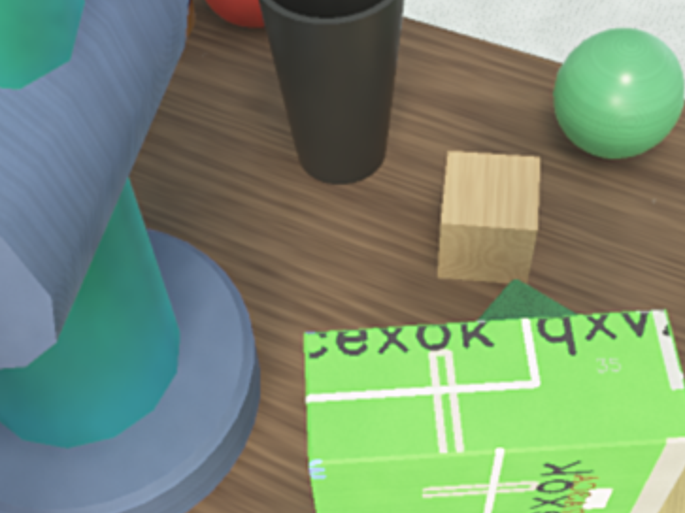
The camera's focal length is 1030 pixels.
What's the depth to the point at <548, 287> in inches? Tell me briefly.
Roughly 18.8 inches.
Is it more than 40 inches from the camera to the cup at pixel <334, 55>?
No.
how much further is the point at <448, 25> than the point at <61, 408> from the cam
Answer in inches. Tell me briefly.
My estimate is 48.7 inches.
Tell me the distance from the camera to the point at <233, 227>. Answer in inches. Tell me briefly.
Approximately 19.9 inches.
